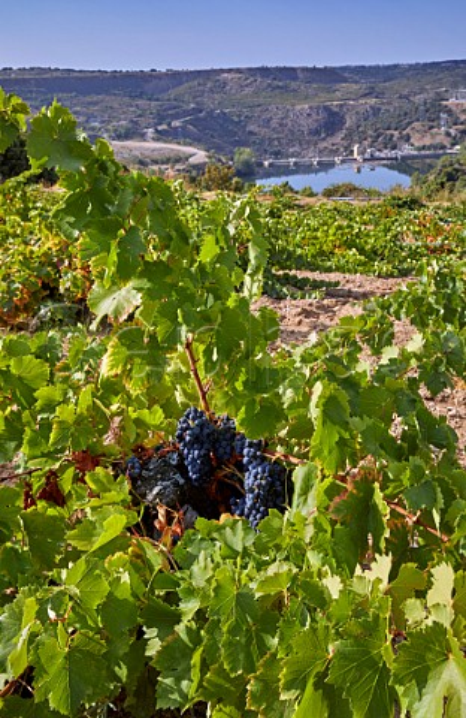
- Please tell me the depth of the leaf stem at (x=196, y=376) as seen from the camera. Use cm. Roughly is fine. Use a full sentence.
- Relative to the camera, the leaf stem at (x=196, y=376) sits at a depth of 200 cm.
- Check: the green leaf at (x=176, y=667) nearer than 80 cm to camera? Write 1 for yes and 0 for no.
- 0
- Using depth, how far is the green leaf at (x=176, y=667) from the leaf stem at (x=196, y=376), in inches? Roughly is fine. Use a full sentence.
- The green leaf at (x=176, y=667) and the leaf stem at (x=196, y=376) are 23 in apart.
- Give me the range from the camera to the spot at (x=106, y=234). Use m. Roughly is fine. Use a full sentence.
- The spot at (x=106, y=234) lies at roughly 1.82 m from the camera.
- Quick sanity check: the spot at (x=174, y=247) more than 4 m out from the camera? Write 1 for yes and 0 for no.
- 0
